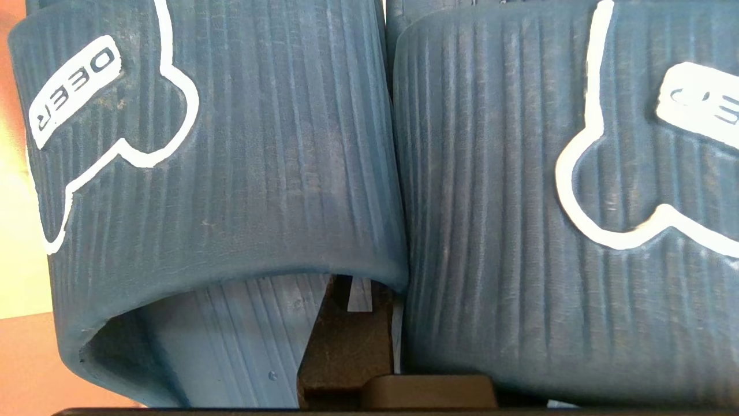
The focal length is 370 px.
From this vantage point, how far off is the surface at x=22, y=308? No need to be exact.
Answer: around 0.34 meters
Quick one: depth of the surface at x=26, y=337? No need to be exact.
Answer: around 0.35 meters
